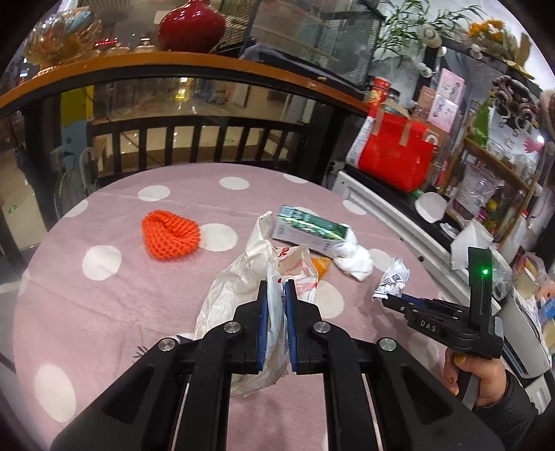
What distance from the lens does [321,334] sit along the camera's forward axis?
0.238 feet

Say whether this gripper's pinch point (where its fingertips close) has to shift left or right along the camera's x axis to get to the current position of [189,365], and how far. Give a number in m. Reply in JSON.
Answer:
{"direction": "left", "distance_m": 0.032}

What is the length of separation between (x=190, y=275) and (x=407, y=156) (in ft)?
2.299

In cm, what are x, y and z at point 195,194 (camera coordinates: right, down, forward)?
(-16.9, -7.7, 40.7)

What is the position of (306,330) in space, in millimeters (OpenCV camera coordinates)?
(11, 39, 78)

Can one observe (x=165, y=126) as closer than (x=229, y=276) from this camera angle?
No

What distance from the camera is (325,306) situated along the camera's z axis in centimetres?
27.2

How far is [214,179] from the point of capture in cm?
47.8

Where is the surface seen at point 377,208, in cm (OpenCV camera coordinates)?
(34.1, -8.2, 67.4)

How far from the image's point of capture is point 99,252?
22.9cm

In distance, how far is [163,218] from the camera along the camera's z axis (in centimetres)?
26.6

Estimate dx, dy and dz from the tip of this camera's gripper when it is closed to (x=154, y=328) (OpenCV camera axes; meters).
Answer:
(-0.133, 0.068, 0.055)

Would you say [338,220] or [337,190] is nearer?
[338,220]

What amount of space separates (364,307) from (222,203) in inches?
12.42

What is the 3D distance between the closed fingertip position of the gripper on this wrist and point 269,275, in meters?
0.017

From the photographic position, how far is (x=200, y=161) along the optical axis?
105.7 centimetres

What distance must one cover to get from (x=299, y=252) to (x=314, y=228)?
0.524 ft

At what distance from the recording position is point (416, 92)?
2.315 feet

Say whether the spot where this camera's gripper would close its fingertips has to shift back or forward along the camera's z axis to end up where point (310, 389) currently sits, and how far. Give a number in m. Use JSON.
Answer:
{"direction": "forward", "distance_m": 0.046}

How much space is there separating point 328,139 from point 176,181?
1.016 meters

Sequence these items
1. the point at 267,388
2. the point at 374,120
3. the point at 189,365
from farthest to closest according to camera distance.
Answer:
the point at 374,120, the point at 267,388, the point at 189,365

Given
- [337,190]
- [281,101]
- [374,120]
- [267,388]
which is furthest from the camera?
[281,101]

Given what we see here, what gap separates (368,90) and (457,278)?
80.1cm

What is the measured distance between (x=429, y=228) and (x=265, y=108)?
1.057 meters

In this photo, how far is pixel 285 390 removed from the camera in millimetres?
171

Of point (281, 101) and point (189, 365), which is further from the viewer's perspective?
point (281, 101)

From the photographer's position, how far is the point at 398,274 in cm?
26.2
